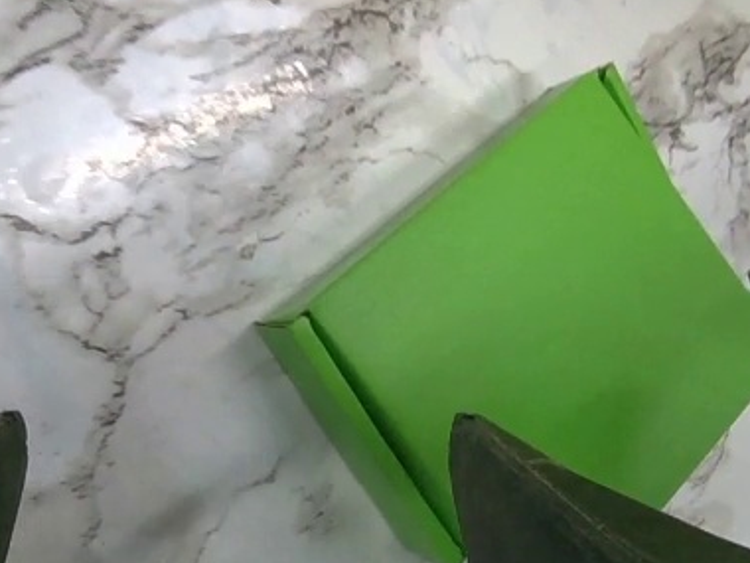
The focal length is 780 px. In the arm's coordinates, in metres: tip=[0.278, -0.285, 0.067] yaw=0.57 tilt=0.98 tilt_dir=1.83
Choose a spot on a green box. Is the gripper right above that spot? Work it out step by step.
Green box: pixel (549, 295)
Going straight down, the gripper lands at: (160, 416)
Error right in the picture: about 0.095 m
Error up in the picture: about 0.031 m
Picture right, in the arm's axes = (cos(yaw), sin(yaw)) = (cos(0.57), sin(0.57)) = (0.842, 0.540)
Picture up, in the arm's axes = (-sin(yaw), cos(yaw)) = (-0.540, 0.842)
Move = error right * picture right + error up * picture up = 0.095 * (0.842, 0.540) + 0.031 * (-0.540, 0.842) = (0.063, 0.077) m
Goal = tip + move = (0.278, -0.285) + (0.063, 0.077) = (0.341, -0.208) m
Length of the move = sqrt(0.063^2 + 0.077^2) = 0.099 m
Lined up (within 0.02 m)? 0.099 >= 0.02, so no
